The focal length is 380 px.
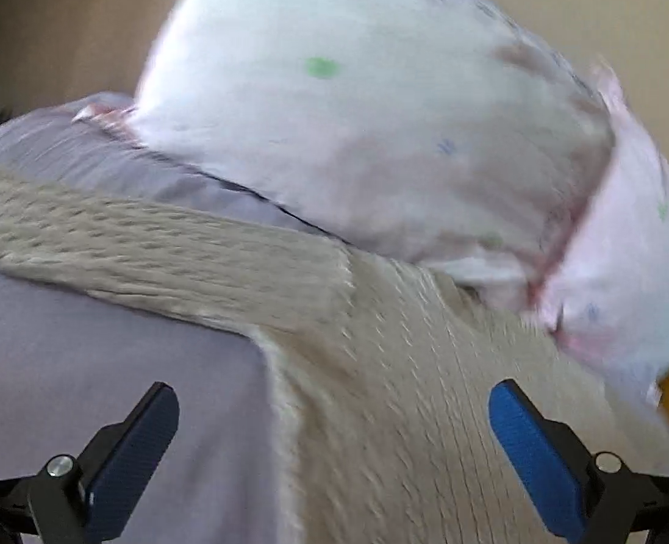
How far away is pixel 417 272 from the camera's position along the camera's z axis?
1.253ft

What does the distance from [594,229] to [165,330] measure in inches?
20.87

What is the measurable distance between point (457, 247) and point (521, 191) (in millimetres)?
97

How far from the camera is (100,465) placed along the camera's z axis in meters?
0.063

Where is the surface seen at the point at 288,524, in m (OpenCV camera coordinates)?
(-0.020, 0.110, 0.137)

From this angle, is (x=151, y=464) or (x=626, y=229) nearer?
(x=151, y=464)

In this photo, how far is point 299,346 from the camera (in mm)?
230

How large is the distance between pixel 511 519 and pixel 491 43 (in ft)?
1.386

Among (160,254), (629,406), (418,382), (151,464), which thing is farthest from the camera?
(629,406)

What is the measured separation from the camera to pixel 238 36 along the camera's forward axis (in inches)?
11.37

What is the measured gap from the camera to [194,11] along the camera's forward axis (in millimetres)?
293

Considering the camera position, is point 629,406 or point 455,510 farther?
point 629,406

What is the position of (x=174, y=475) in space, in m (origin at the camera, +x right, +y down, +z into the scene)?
(-0.072, 0.091, 0.139)

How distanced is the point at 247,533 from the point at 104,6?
0.662 metres

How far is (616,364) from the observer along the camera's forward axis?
50.3 centimetres

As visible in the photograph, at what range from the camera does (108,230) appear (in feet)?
0.738

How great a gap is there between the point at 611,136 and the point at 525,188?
0.219 meters

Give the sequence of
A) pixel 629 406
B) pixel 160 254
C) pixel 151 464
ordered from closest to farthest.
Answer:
pixel 151 464
pixel 160 254
pixel 629 406

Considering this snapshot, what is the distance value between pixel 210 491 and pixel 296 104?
294 millimetres

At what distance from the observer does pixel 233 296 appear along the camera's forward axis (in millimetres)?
242

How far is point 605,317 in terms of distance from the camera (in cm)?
44.6

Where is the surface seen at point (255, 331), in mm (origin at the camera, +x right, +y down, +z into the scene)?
(-48, 36, 222)

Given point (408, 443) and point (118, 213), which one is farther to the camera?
point (118, 213)
